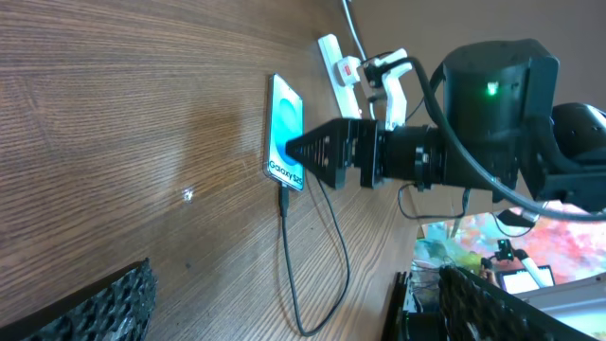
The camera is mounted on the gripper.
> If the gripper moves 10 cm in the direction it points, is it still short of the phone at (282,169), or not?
yes
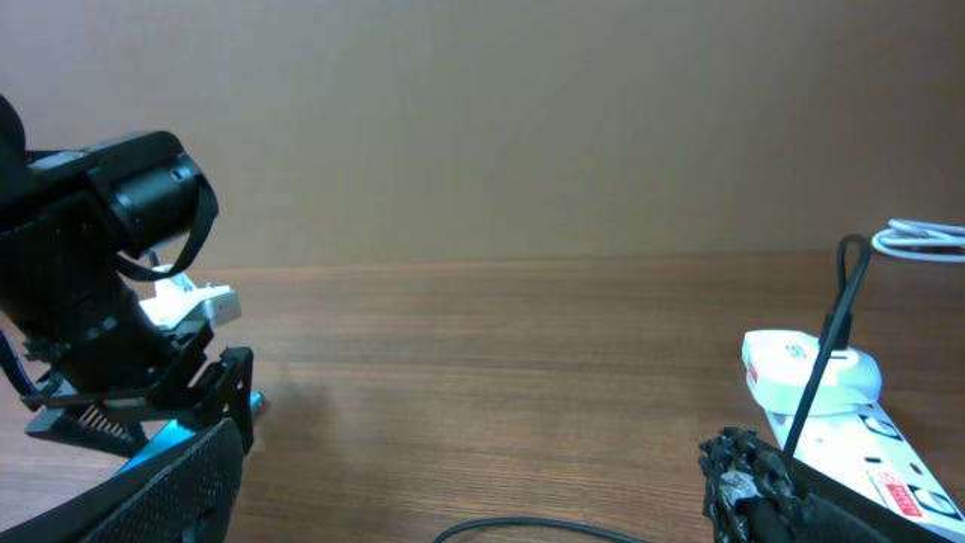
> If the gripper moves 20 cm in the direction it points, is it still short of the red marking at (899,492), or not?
no
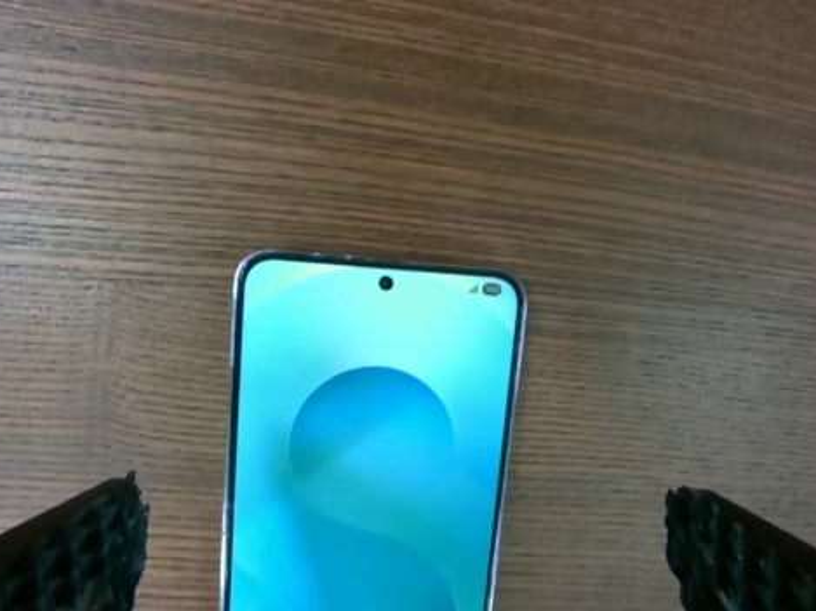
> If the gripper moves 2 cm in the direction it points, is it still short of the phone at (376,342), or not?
yes
